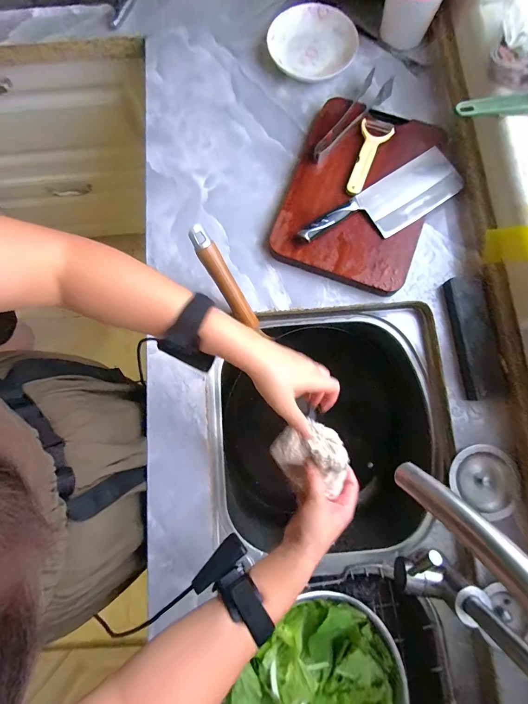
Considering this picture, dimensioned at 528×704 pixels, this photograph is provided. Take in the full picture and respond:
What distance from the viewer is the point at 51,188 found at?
1.103 metres

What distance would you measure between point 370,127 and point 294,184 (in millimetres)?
176

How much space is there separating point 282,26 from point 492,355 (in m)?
0.748

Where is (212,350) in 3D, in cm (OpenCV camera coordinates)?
(-5.8, -0.2, 36.2)

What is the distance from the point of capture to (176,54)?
689 mm

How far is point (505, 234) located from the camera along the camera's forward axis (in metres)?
0.501

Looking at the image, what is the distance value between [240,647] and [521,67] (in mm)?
865

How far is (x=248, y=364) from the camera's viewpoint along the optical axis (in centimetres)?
37.1

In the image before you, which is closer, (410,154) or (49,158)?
(410,154)

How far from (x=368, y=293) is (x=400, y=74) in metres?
0.452

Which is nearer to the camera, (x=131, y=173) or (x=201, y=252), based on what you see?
(x=201, y=252)

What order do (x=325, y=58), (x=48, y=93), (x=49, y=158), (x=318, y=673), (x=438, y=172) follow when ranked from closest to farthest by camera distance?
(x=318, y=673)
(x=438, y=172)
(x=325, y=58)
(x=48, y=93)
(x=49, y=158)

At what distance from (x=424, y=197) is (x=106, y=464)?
653mm

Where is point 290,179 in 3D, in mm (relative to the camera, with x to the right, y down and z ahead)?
(49, -315, 593)

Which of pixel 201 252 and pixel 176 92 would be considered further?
pixel 176 92

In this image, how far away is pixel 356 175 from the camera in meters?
0.570

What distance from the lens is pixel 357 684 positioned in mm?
481

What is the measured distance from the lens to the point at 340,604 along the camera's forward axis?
1.607 ft

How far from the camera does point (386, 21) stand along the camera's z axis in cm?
64.1

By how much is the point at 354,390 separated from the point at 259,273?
0.356 m

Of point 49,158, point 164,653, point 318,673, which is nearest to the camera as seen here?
point 164,653

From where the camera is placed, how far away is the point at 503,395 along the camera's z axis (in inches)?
19.80

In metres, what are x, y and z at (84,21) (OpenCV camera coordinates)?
(-0.382, -0.705, 0.693)
